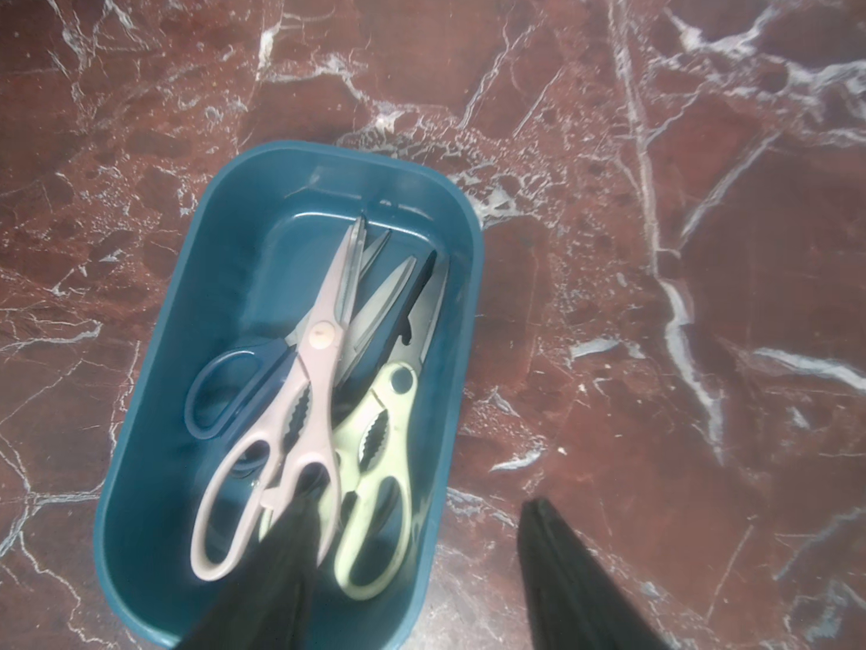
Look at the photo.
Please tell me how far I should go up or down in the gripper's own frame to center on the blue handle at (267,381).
Down by 65 mm

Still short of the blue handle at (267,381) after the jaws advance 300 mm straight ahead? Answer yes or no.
No

